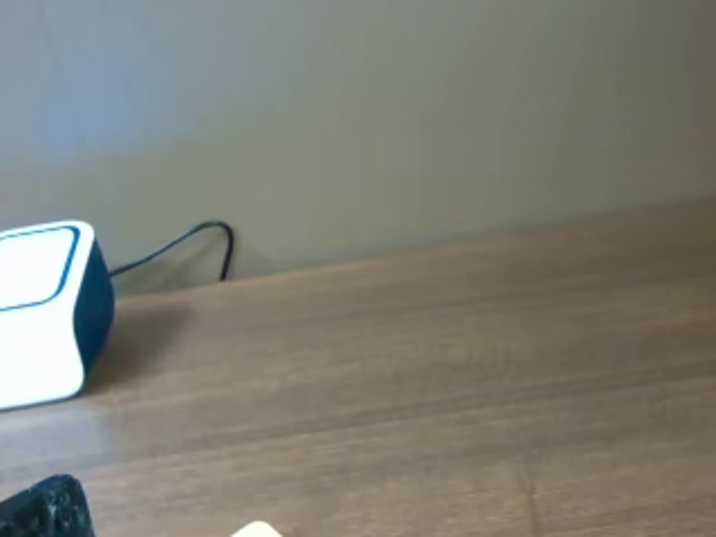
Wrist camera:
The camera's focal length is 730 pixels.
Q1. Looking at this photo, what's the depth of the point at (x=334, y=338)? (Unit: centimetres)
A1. Estimated at 52.6 centimetres.

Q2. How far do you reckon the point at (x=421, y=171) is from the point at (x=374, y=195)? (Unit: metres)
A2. Just about 0.046 metres.

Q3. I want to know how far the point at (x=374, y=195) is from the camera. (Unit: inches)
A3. The point at (x=374, y=195) sits about 24.9 inches away.

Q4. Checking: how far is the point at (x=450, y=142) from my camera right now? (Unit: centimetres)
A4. That's 61.2 centimetres.

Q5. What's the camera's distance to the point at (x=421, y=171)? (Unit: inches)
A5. Maybe 24.5 inches.

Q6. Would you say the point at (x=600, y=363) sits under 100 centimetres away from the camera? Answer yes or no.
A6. yes

